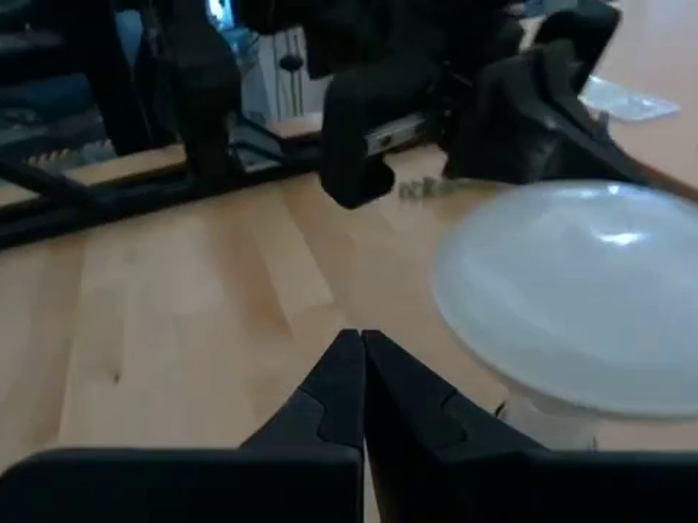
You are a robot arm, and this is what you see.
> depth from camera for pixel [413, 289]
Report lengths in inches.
about 15.6 in
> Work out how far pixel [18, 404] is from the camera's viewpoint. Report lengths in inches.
about 12.8 in
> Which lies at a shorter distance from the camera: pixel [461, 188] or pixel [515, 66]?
pixel [515, 66]
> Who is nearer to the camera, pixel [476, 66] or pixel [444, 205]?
pixel [476, 66]
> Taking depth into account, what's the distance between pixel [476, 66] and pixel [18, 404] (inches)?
about 14.6 in
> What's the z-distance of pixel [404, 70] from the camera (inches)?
about 8.2 in
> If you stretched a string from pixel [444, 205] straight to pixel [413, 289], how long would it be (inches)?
about 5.3 in
